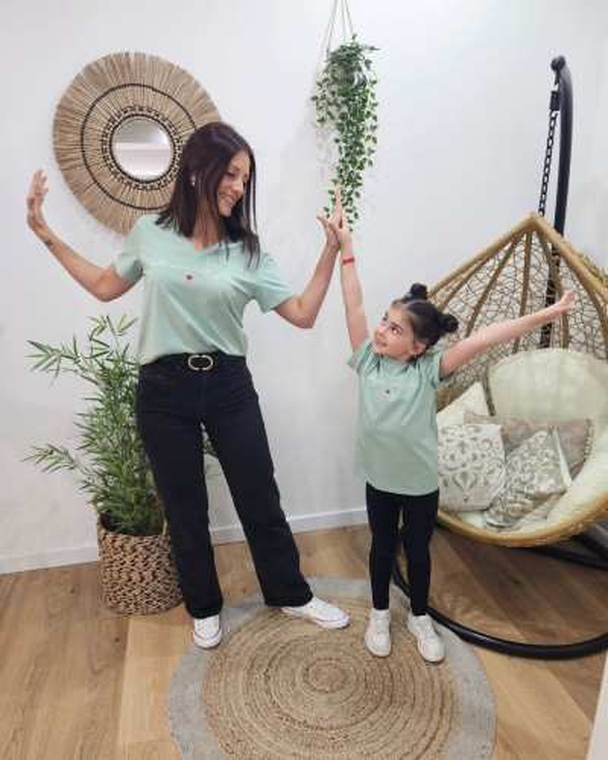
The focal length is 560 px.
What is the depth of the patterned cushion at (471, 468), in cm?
199.7
